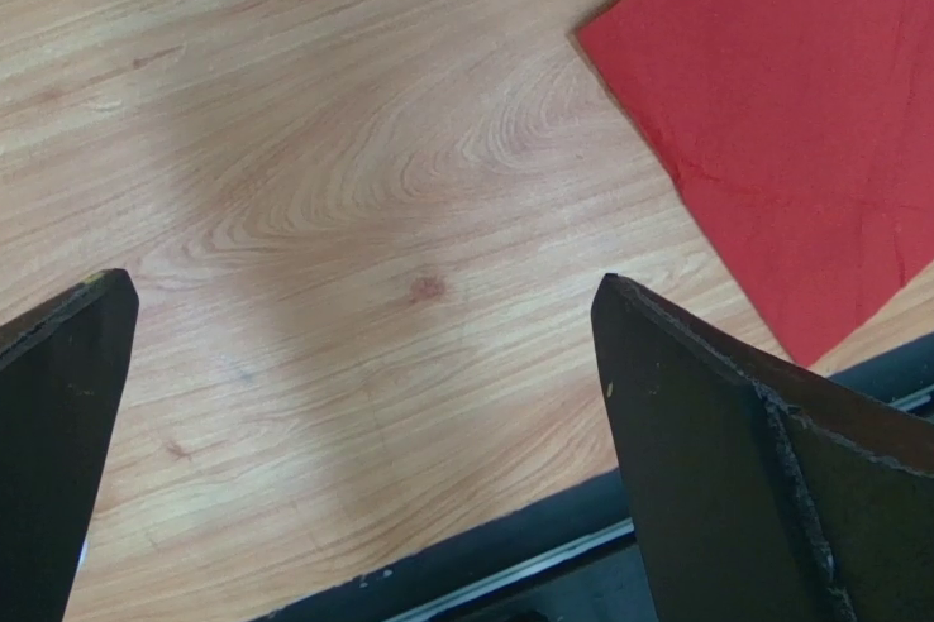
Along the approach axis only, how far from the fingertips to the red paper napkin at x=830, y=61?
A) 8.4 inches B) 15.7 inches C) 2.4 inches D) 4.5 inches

A)

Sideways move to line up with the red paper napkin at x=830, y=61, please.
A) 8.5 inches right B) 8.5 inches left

A)

